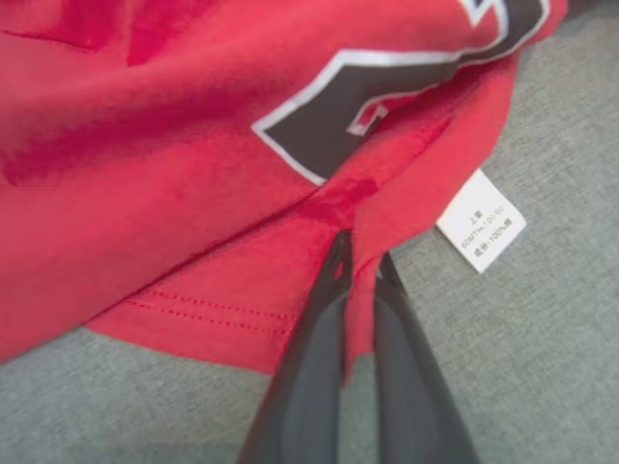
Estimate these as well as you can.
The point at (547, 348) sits 88 mm from the camera.
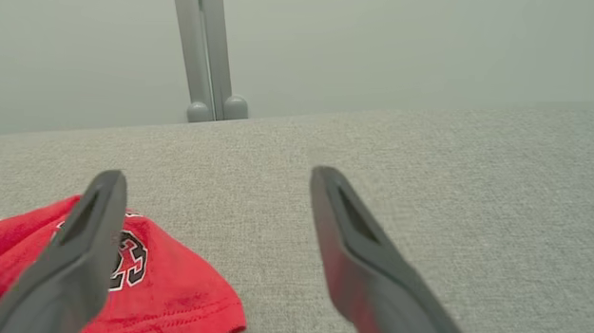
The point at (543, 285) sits 265 mm from the camera.
